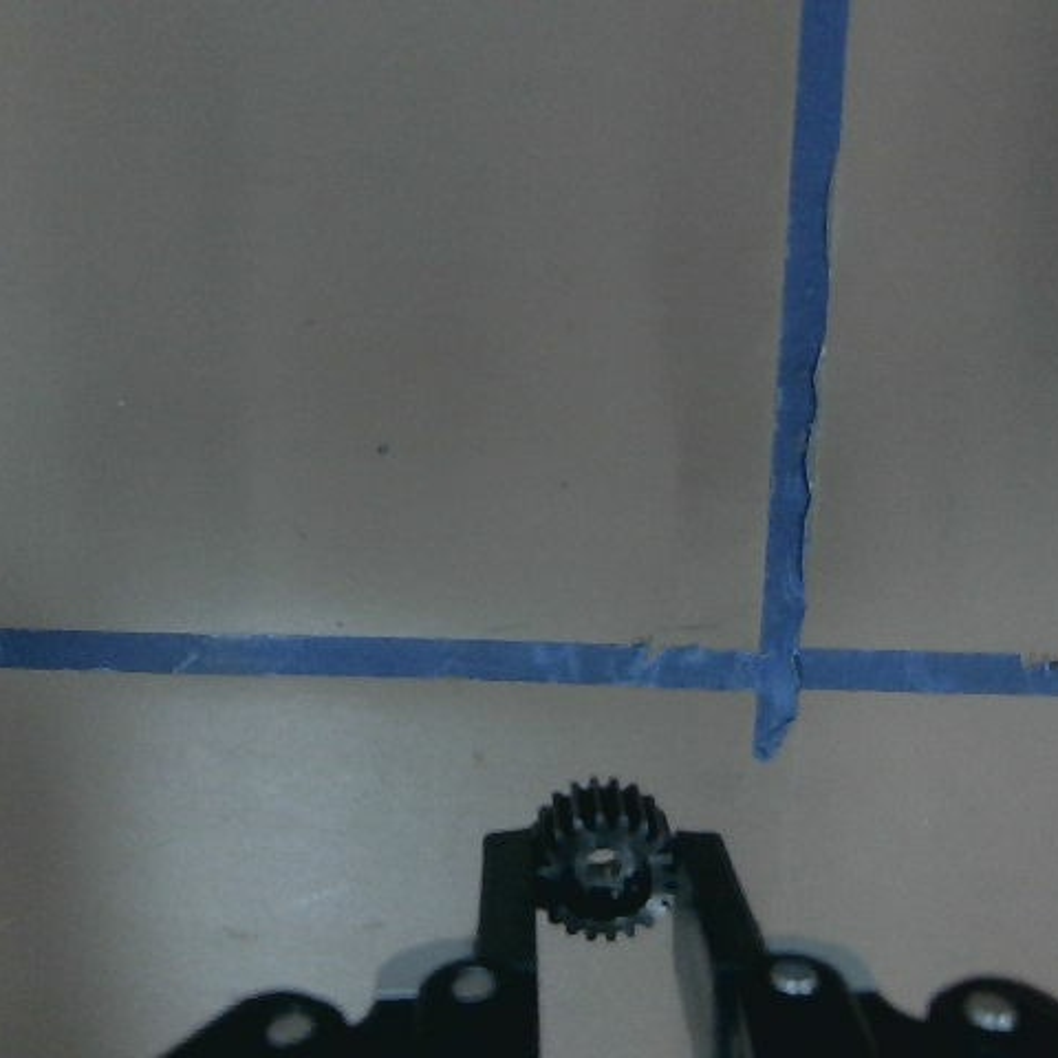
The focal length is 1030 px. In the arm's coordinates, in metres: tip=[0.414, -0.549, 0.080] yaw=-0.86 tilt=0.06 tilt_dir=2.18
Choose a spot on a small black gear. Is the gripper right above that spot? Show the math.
Small black gear: at (602, 836)
Spot straight below the gripper: (602, 898)
Offset right in the image ~ 0.000 m
Offset up in the image ~ 0.013 m
Image right, in the arm's axes = (cos(yaw), sin(yaw)) = (cos(-0.86), sin(-0.86)) = (0.652, -0.758)
Image up, in the arm's axes = (-sin(yaw), cos(yaw)) = (0.758, 0.652)
Move = offset right * image right + offset up * image up = 0.000 * (0.652, -0.758) + 0.013 * (0.758, 0.652) = (0.010, 0.008) m
Goal = tip + move = (0.414, -0.549) + (0.010, 0.008) = (0.424, -0.541) m
Length of the move = sqrt(0.010**2 + 0.008**2) = 0.013 m
Lined up (within 0.02 m)? 0.013 < 0.02, so yes
